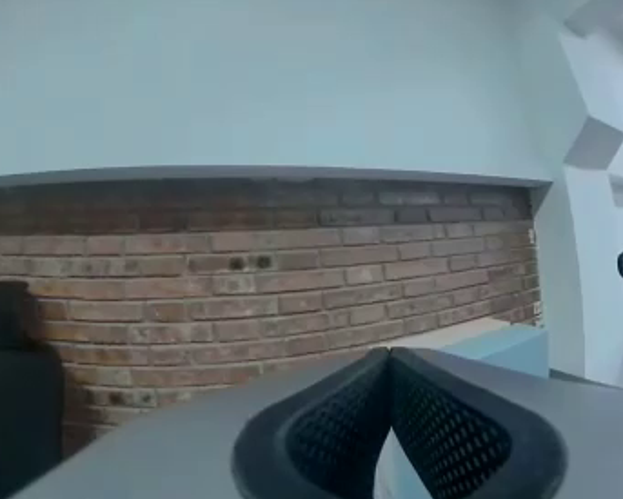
Tell me the distance from the viewpoint to point 384,37. Reply in plain English.
Depth: 70.0 centimeters.

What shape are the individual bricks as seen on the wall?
They are long, thin rectangles.

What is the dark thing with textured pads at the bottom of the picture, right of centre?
A pair of gripper fingers

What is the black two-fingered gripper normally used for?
Grasping and holding objects

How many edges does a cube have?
Twelve

